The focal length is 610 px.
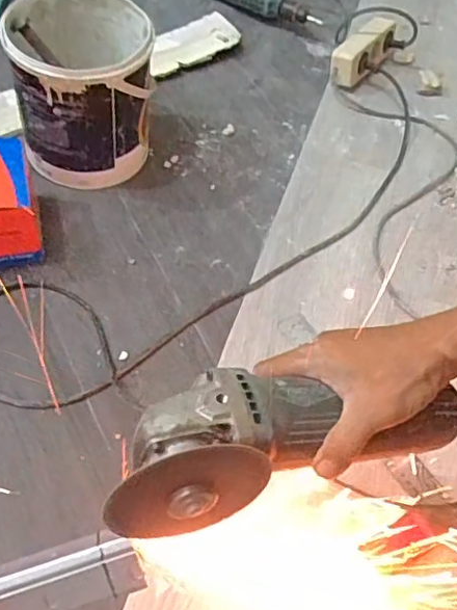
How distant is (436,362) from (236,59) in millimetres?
832

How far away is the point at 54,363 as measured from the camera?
0.705 m

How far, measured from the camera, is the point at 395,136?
977 mm

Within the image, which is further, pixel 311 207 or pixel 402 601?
pixel 311 207

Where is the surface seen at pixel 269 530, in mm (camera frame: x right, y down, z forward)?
(41, 224, 596)

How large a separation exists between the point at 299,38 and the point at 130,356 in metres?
0.705

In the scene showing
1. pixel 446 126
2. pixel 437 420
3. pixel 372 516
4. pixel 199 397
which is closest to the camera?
pixel 199 397

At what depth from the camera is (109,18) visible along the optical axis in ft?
2.713

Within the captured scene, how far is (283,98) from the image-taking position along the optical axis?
101.2cm

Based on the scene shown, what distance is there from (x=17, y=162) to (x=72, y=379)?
271 mm

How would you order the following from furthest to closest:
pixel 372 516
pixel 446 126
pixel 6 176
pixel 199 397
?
pixel 446 126, pixel 6 176, pixel 372 516, pixel 199 397

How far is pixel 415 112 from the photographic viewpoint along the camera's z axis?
1.019 meters

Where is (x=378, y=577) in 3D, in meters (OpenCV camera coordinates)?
(0.143, 0.260, 0.575)

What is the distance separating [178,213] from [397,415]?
1.736ft

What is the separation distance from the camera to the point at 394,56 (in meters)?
1.078

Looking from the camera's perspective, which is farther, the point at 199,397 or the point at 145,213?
the point at 145,213

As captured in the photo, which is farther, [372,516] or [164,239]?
[164,239]

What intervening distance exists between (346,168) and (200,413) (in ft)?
2.154

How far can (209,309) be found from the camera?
759 millimetres

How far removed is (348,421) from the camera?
0.388 meters

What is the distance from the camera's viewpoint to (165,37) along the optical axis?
1.019 metres

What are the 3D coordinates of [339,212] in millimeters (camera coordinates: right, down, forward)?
(157, -131, 871)
